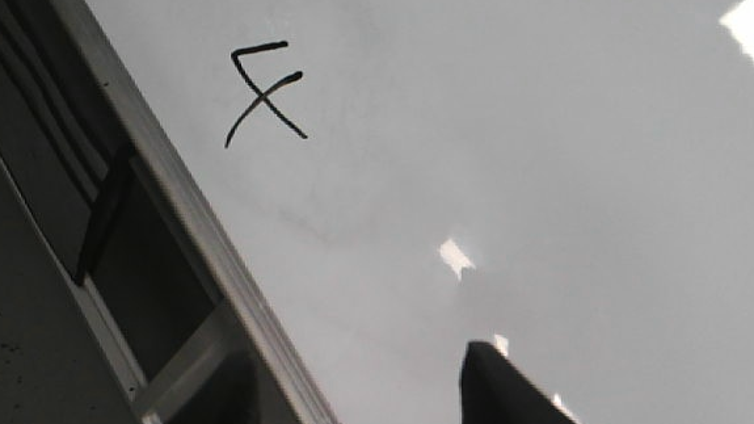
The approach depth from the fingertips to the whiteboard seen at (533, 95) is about 23.4 cm.
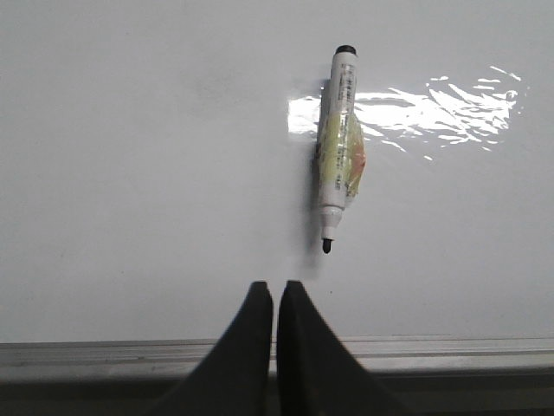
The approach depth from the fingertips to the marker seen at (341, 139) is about 14.8 cm.
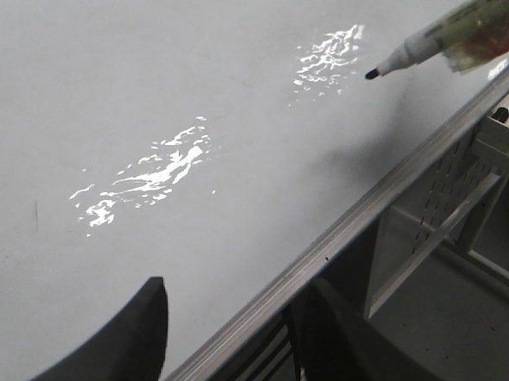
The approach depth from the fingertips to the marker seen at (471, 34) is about 12.7 cm.
